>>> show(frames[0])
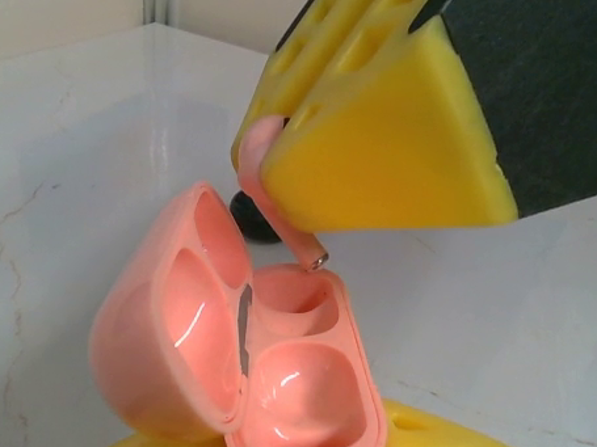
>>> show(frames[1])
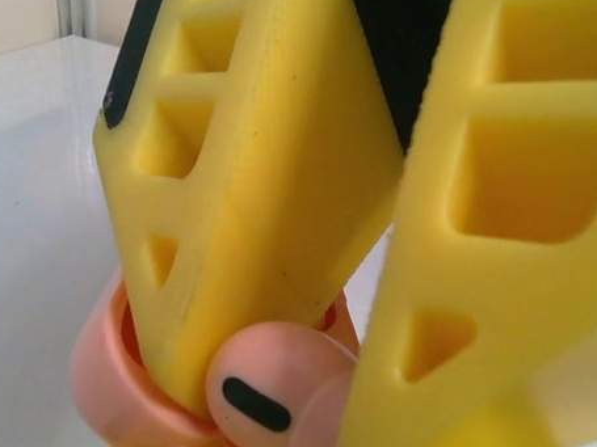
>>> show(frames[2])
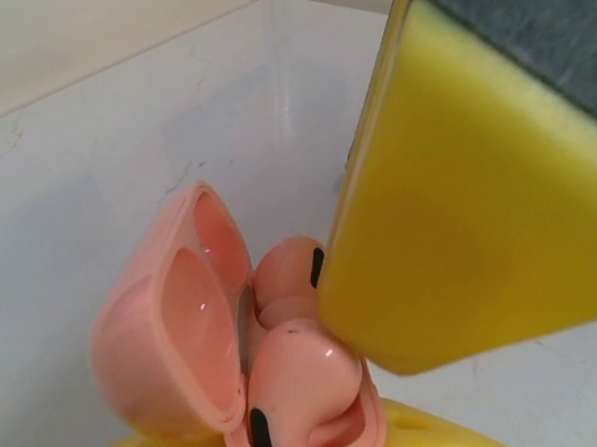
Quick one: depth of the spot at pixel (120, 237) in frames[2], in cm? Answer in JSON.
{"estimate_cm": 36.2}

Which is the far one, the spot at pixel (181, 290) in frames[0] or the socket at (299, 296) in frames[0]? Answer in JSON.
{"estimate": "socket at (299, 296) in frames[0]"}

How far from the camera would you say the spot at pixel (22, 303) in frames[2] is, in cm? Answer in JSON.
{"estimate_cm": 31.7}

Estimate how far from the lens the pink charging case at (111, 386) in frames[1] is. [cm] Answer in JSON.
{"estimate_cm": 5.5}

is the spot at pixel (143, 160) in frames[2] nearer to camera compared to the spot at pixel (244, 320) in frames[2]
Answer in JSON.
{"estimate": false}

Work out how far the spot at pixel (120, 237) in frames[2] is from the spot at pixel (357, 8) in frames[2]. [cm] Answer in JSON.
{"estimate_cm": 58.5}

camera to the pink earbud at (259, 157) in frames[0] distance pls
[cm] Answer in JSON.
{"estimate_cm": 9.5}

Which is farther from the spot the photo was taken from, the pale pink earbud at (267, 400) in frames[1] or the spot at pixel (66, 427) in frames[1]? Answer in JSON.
{"estimate": "spot at pixel (66, 427) in frames[1]"}

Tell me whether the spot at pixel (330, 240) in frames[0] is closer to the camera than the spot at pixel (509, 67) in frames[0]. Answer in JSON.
{"estimate": false}

